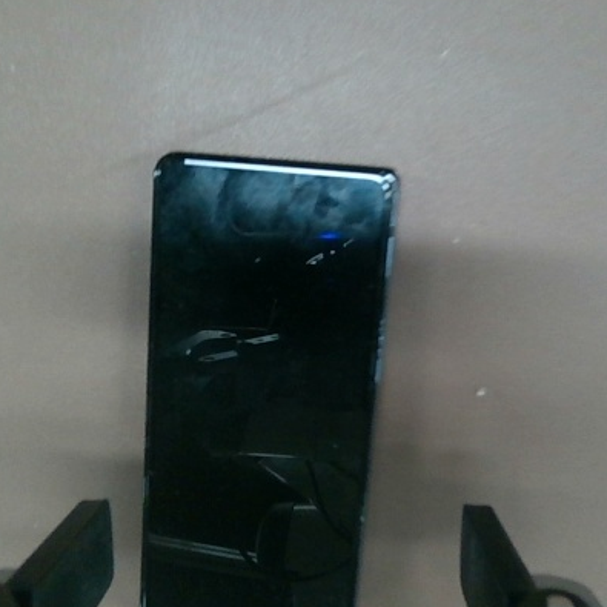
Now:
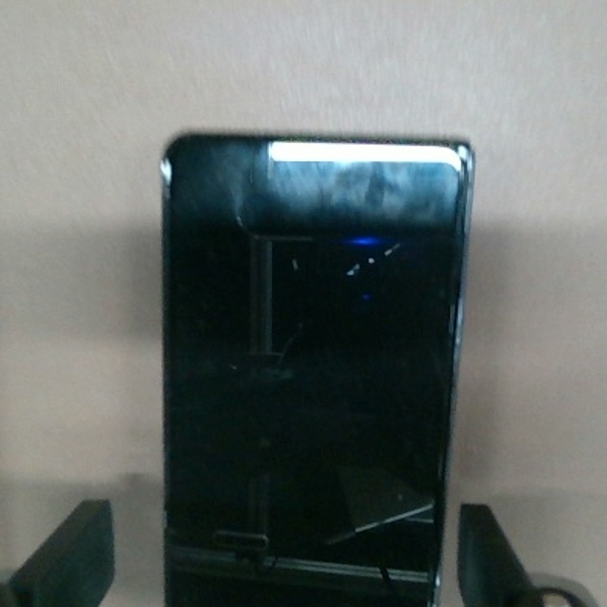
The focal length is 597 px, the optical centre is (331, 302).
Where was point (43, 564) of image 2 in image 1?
on the gripper
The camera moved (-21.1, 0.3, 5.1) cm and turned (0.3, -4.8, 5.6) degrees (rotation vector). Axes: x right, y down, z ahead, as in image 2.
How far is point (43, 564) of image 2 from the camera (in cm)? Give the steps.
Same point in image 1: it moves with the camera, so can't triangulate
Depth by eye ≈ 11.9 cm
